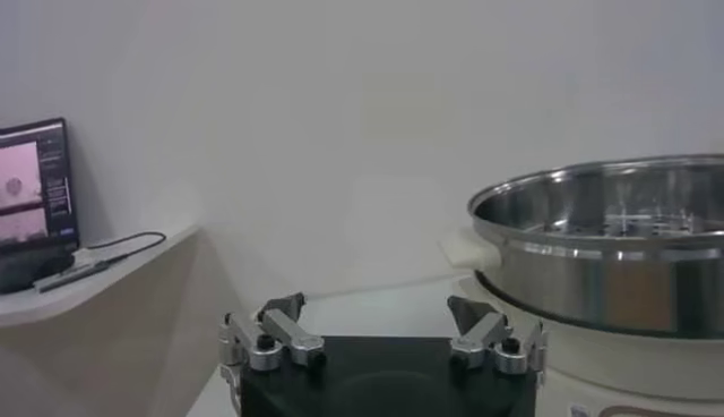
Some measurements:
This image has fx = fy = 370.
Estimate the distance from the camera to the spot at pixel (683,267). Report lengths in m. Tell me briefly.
Approximately 0.246 m.
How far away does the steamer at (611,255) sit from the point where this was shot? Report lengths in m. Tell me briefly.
Close to 0.264 m.
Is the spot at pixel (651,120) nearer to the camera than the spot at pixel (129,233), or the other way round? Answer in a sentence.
That would be the spot at pixel (651,120).
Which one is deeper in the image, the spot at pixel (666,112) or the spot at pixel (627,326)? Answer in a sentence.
It would be the spot at pixel (666,112).
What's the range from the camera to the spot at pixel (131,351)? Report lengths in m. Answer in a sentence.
I'd estimate 0.827 m.
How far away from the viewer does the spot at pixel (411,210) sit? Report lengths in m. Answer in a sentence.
The spot at pixel (411,210) sits about 0.726 m away.
